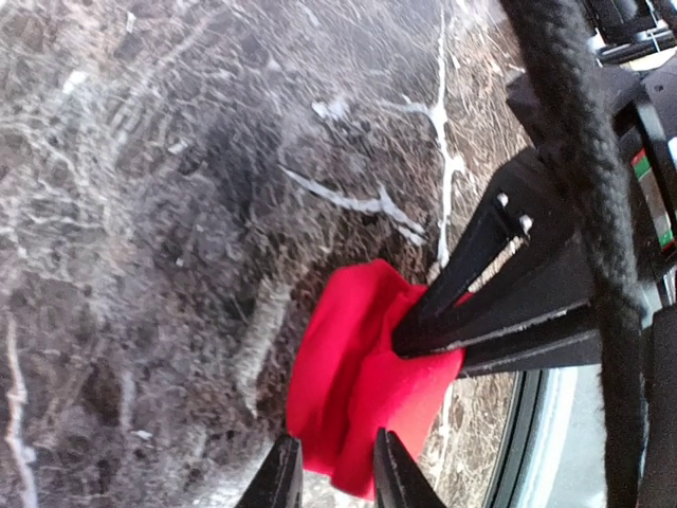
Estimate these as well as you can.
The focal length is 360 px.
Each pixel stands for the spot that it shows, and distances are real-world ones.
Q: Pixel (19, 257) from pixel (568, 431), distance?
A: It comes to 15.0 inches.
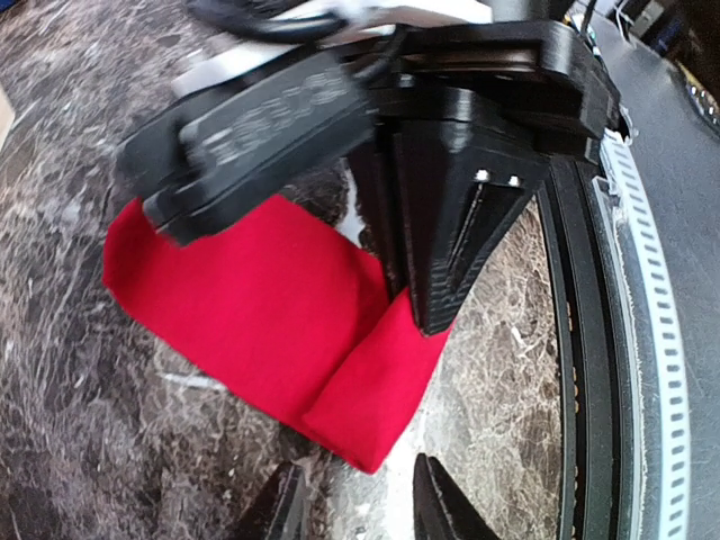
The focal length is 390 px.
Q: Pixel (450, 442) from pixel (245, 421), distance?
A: It comes to 3.3 inches.
